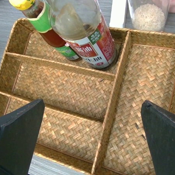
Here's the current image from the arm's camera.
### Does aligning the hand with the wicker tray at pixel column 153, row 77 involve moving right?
yes

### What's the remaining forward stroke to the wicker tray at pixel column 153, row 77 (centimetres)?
13.3

